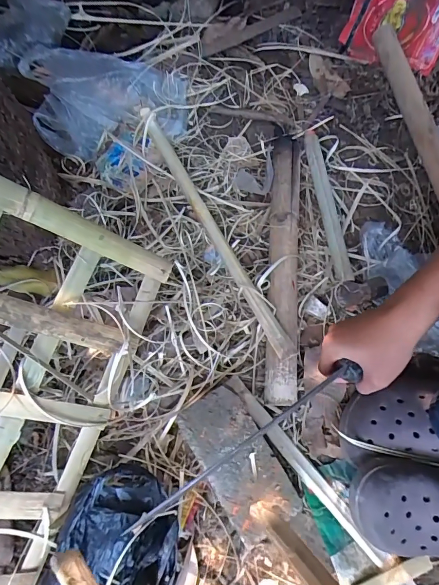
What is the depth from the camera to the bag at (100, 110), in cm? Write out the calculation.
Edge pixels: (19, 68), (186, 92)
True size across the line of sight ≈ 28.1 cm
Size in pixels = √((186 − 19)² + (92 − 68)²) = 169 px
Focal length ≈ 370 px
Depth = focal length × true size ÷ size in pixels = 370 × 28.1 ÷ 169 = 61.5 cm
